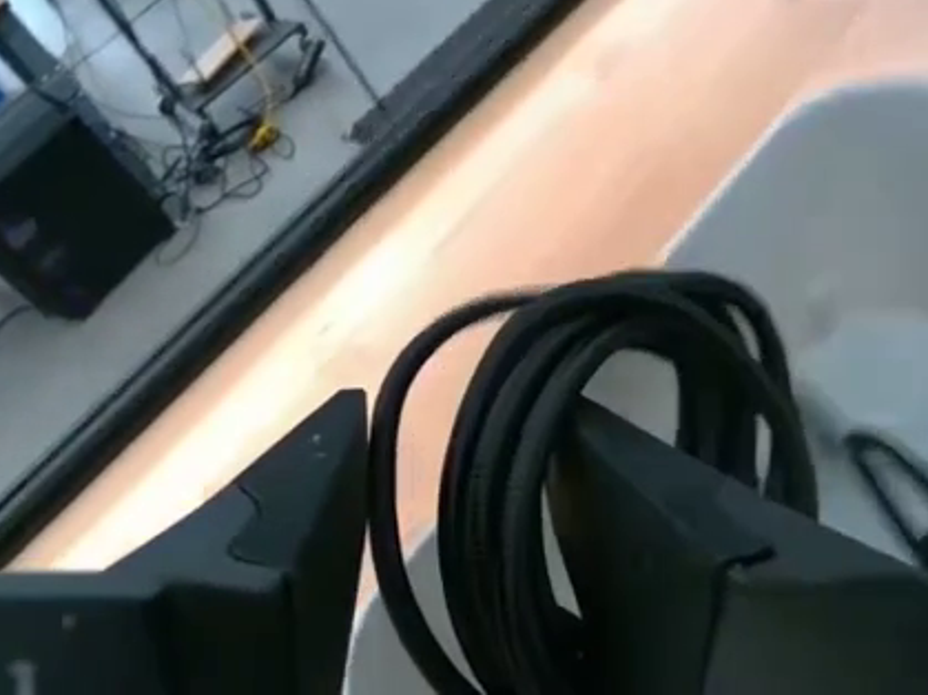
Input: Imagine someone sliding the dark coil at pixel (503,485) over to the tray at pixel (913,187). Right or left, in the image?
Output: right
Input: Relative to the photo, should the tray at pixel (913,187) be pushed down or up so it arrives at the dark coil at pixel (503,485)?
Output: down
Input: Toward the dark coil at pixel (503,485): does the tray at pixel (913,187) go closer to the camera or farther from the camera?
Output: closer
